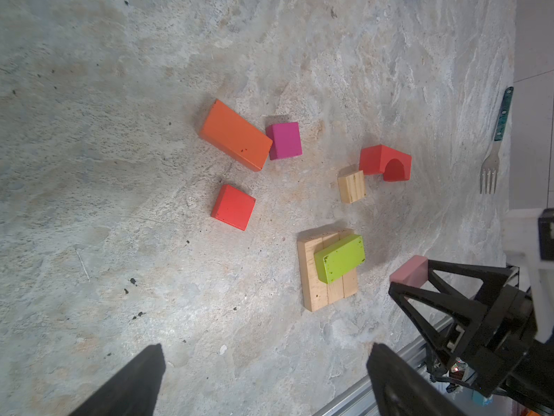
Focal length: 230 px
> If the robot must leave behind whichever item appears nearer the bottom of the photo, which of the small tan block at (352, 182) or the pink brick at (410, 274) does it take?
the small tan block
> Which side of the red cube at (235, 204), left or right in the camera view, faces away from the pink brick at (410, 274)?
left
> In the camera's view, shifting the gripper which way, left or right, would narrow the sideways gap to the pink brick at (410, 274)?
right
> If the image were displayed upside down on a monitor, which of the pink brick at (410, 274) or the small tan block at (352, 182) would a viewer see further up the screen?
the pink brick
> Always grabbing the rightmost remaining item in view, which of the red cube at (235, 204) or the small tan block at (352, 182) gets picked second?
the red cube
